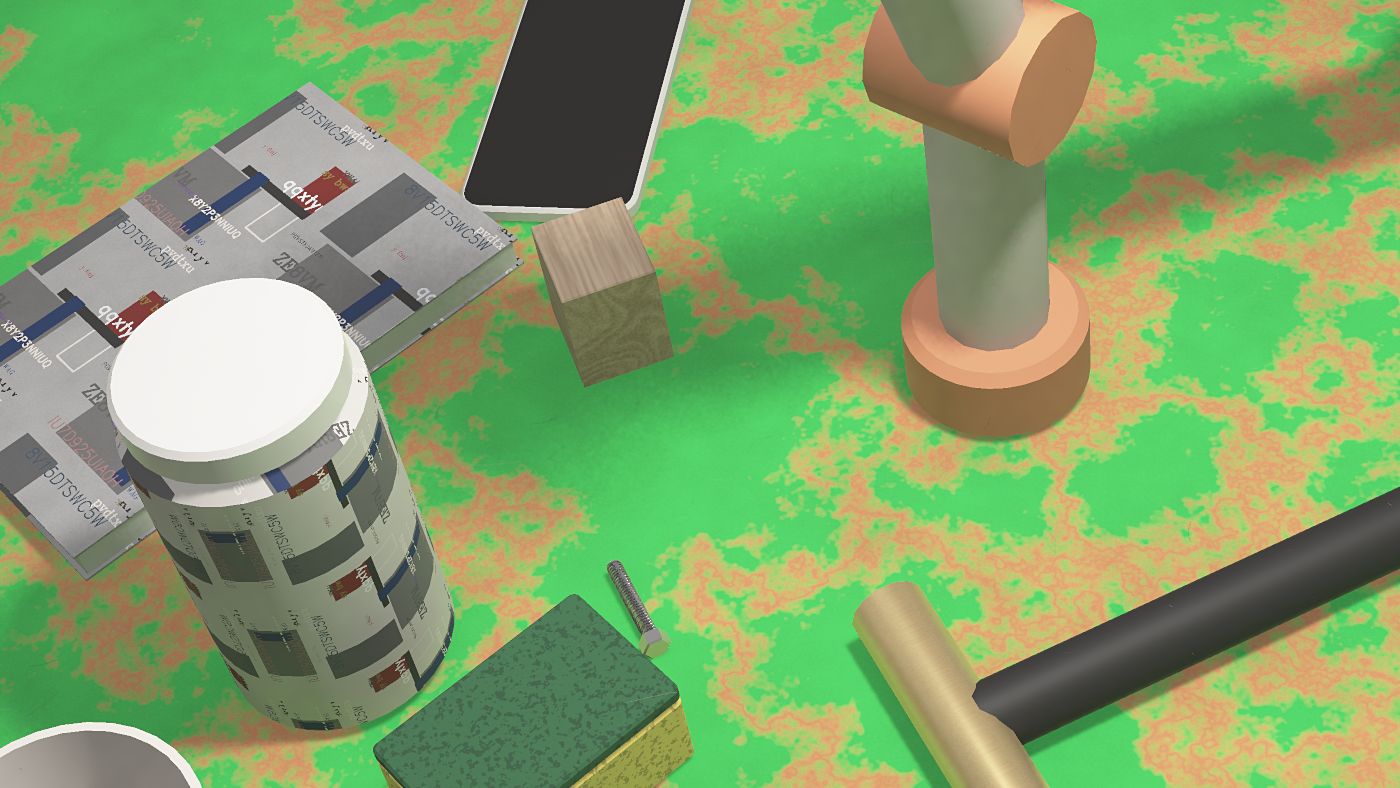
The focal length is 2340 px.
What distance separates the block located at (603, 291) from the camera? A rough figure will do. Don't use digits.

eighty-seven centimetres

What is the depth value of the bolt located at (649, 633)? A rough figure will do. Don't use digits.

eighty-one centimetres

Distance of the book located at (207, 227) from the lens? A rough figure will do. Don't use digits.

ninety-seven centimetres

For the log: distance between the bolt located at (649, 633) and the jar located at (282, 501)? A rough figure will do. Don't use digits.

fifteen centimetres

